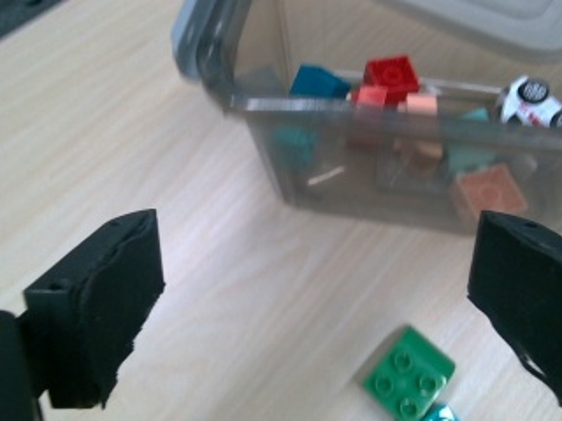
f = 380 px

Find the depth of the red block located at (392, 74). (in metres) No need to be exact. 0.28m
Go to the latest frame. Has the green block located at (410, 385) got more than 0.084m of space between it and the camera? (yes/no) yes
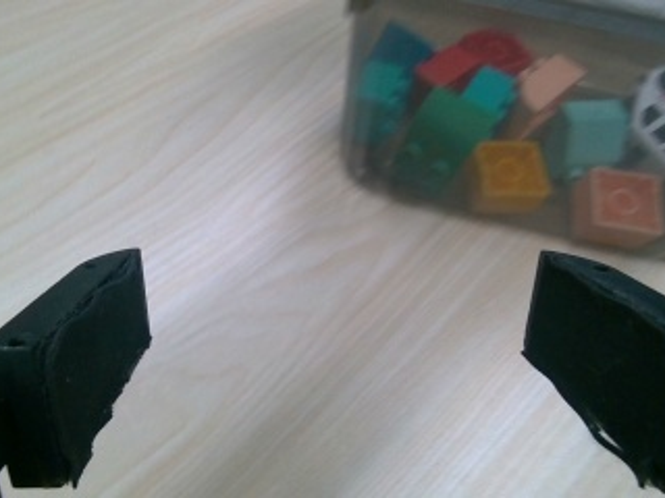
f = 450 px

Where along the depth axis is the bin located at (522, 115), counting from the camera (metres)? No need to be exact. 0.17m
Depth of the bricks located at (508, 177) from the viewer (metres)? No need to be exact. 0.21m
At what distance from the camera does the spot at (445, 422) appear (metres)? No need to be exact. 0.20m
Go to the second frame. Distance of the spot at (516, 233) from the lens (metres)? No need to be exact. 0.25m
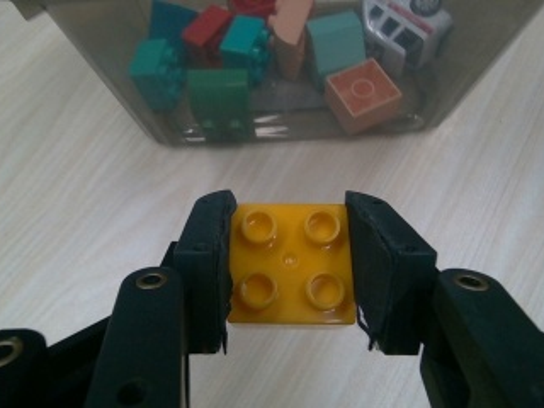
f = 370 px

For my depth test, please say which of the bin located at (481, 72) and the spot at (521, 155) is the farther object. the spot at (521, 155)
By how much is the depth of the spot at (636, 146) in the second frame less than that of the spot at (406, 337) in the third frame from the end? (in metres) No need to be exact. 0.04m
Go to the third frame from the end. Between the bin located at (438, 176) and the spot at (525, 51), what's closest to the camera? the bin located at (438, 176)
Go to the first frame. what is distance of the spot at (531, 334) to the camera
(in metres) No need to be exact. 0.08m
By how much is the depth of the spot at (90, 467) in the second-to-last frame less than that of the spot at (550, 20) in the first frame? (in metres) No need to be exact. 0.14m
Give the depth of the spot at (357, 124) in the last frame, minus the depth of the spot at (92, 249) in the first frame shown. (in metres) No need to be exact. 0.14m
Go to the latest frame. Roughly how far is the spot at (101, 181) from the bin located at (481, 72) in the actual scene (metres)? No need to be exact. 0.22m
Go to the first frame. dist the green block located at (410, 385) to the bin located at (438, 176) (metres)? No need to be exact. 0.11m
